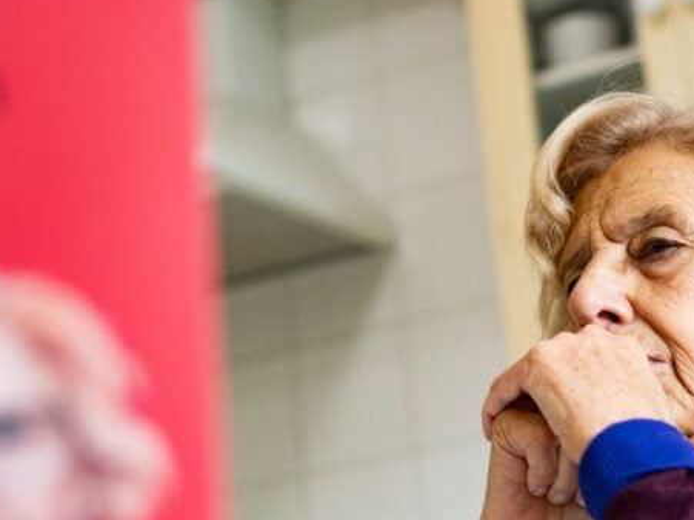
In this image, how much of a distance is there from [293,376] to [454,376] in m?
0.32

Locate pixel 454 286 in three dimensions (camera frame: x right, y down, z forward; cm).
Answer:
(18, 4, 309)

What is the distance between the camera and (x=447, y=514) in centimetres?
299

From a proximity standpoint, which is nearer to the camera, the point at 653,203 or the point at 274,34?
the point at 653,203

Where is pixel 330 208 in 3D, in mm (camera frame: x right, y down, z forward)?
(-27, -82, 3013)

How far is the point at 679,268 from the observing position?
1341mm

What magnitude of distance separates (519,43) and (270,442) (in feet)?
2.89

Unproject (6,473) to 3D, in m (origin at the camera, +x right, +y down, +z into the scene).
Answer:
(-0.09, 0.06, 0.52)

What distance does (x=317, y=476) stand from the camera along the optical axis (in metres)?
3.16

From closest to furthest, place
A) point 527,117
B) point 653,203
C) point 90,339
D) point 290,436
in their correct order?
point 90,339
point 653,203
point 527,117
point 290,436

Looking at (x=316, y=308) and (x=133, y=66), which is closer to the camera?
(x=133, y=66)

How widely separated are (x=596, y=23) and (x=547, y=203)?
1.32 m

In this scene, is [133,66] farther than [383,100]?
No

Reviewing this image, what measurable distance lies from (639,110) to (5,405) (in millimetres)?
1011

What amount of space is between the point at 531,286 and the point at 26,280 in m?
2.02

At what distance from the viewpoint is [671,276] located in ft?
4.40

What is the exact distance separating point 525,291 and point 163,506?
2.04 metres

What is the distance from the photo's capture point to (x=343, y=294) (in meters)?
3.20

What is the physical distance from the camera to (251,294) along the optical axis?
130 inches

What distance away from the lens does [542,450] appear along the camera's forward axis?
1.25 meters

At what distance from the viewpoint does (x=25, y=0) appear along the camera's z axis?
557 millimetres

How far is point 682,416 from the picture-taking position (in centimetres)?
131

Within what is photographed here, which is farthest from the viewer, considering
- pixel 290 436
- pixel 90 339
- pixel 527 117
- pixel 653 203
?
pixel 290 436
